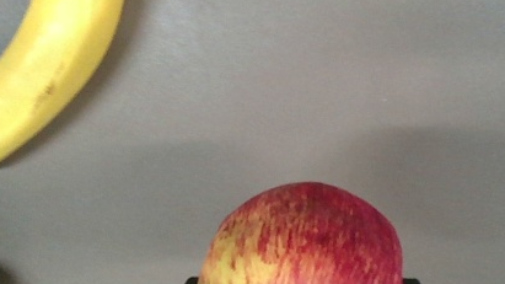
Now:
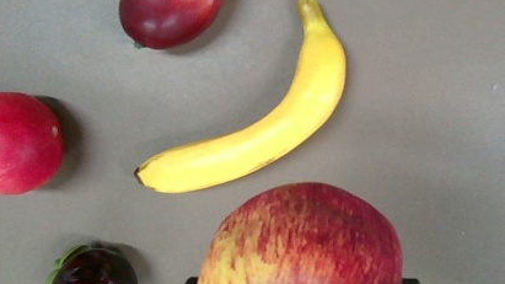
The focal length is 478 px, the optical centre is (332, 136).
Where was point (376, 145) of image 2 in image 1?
[219, 20]
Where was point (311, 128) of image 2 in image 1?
[91, 24]
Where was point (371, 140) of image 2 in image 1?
[209, 16]
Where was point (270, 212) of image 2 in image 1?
moved
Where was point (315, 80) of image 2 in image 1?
out of view
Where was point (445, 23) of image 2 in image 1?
out of view
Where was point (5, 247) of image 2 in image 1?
out of view
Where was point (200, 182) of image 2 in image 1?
out of view
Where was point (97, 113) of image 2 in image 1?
out of view
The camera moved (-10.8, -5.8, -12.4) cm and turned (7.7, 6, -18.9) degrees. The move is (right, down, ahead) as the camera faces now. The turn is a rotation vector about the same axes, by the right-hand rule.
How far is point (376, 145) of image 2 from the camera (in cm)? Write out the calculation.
Same point in image 1: (219, 20)
Lens distortion: small
Without the rotation = (219, 20) rotated by (-7.7, -6, 18.9) degrees = (203, 45)
Disparity in x = 203 - 376 = -173 px
Pixels from centre = 203 - 332 = -129 px
Depth = (focal length × move right - pixels from centre × move ahead) / disparity = (478 × (-10.8) - (-129) × (-12.4)) / (-173) = (-5162.4 - 1599.6) / (-173) = -6762 / (-173) = 39.1 cm
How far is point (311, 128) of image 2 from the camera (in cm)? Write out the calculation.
Same point in image 1: (91, 24)
Lens distortion: small
Without the rotation = (91, 24) rotated by (-7.7, -6, 18.9) degrees = (76, 4)
Disparity in x = 76 - 311 = -235 px
Pixels from centre = 76 - 332 = -256 px
Depth = (focal length × move right - pixels from centre × move ahead) / disparity = (478 × (-10.8) - (-256) × (-12.4)) / (-235) = (-5162.4 - 3174.4) / (-235) = -8336.8 / (-235) = 35.5 cm
